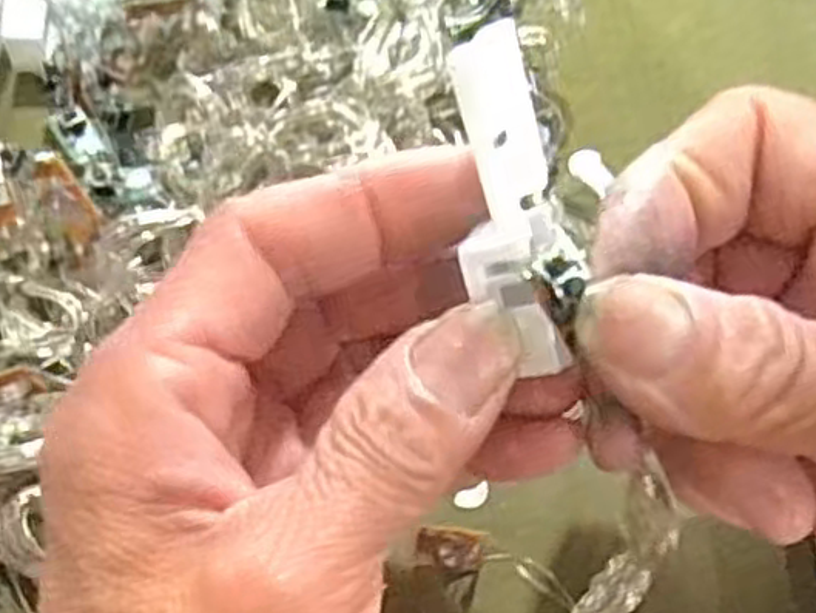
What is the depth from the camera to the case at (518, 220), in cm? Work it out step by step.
Edge pixels: (498, 19), (524, 378)
Actual span across the view ~ 5.8 cm
Apparent span = sqrt((524 - 498)**2 + (378 - 19)**2) = 360 px
Focal length ~ 980 px
Depth = focal length * actual span / apparent span = 980 * 5.8 / 360 = 15.8 cm
